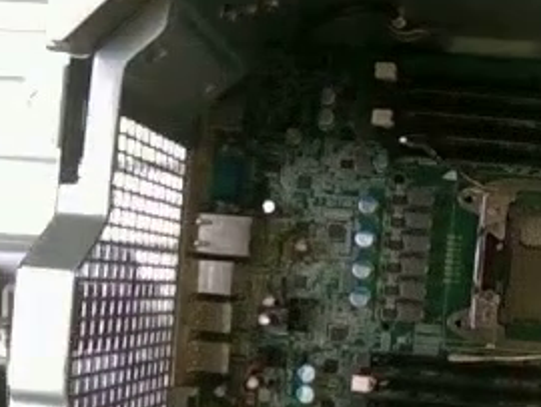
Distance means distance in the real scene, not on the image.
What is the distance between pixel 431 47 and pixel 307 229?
100 millimetres

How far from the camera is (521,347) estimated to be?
13.25 inches

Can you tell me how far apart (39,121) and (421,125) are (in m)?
0.193

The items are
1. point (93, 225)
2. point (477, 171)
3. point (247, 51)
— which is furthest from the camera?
point (477, 171)

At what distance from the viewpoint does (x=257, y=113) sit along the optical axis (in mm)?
380

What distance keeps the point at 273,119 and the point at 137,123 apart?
9.8cm

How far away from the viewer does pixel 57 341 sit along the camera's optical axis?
226mm

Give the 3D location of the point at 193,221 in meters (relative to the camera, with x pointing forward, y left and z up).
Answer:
(0.350, 0.032, -0.008)

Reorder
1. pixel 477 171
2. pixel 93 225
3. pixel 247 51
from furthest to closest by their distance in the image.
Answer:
pixel 477 171 > pixel 247 51 > pixel 93 225

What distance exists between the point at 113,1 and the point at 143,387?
5.57 inches

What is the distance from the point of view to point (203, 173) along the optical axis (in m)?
0.361

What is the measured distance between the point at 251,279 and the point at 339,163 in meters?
0.067

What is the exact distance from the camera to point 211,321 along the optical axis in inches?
14.06

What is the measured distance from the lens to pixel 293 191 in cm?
37.2

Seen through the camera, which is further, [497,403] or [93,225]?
[497,403]

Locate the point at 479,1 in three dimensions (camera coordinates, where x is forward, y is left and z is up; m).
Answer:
(0.301, -0.080, 0.077)

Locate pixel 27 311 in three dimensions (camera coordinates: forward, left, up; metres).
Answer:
(0.228, 0.065, -0.030)

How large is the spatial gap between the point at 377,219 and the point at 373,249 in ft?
0.045

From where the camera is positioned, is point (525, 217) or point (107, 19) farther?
point (525, 217)

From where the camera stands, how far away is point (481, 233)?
0.343m

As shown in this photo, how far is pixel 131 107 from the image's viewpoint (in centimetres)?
27.9

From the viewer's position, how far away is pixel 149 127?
1.004 ft
